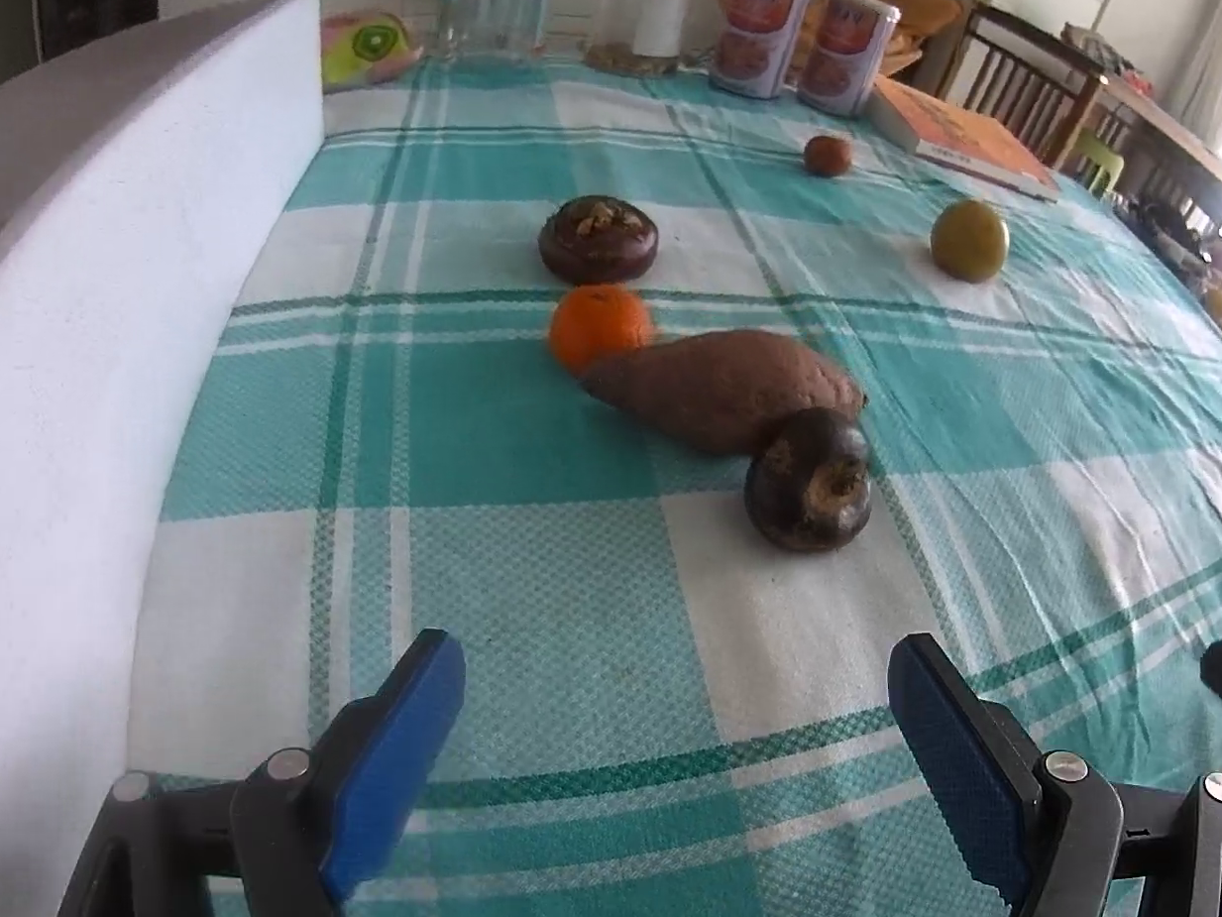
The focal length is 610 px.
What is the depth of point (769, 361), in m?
0.179
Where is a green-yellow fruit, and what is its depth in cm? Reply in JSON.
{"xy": [970, 241], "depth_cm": 30.3}
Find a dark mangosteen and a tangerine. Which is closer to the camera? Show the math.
Dark mangosteen: pixel (810, 479), depth ≈ 16.7 cm
Tangerine: pixel (602, 325), depth ≈ 19.2 cm
Depths: 16.7 < 19.2
Closer to the camera: dark mangosteen
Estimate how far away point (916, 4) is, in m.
1.627
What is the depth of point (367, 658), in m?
0.135
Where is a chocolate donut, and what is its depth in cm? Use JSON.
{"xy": [599, 241], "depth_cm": 22.5}
